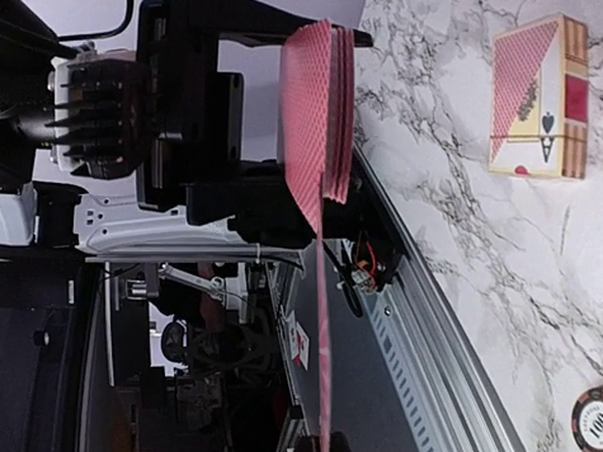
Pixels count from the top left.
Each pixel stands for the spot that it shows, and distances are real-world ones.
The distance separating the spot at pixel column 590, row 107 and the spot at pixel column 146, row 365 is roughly 112 centimeters.
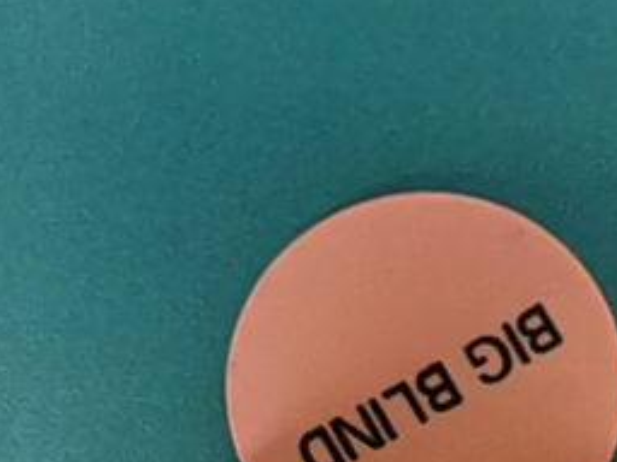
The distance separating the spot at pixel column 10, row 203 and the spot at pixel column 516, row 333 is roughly 7 centimeters.
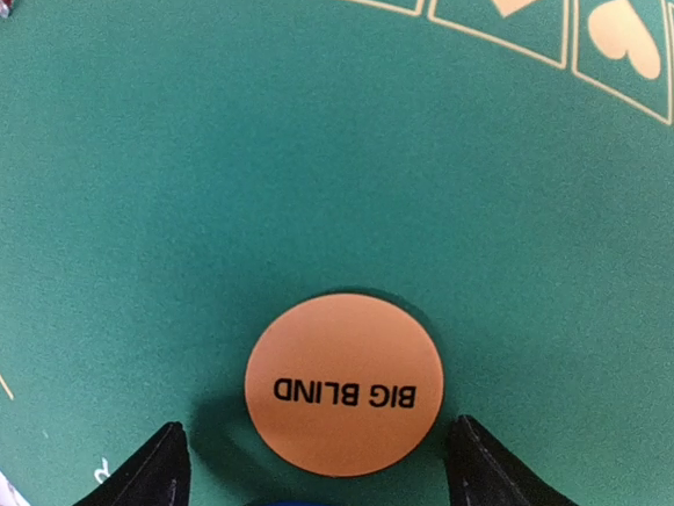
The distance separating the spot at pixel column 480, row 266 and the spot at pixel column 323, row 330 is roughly 4 centimeters.
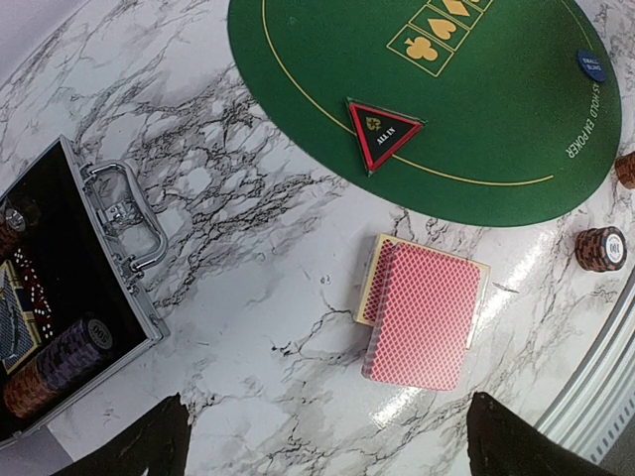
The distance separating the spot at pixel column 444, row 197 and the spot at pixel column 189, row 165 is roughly 21 centimeters.
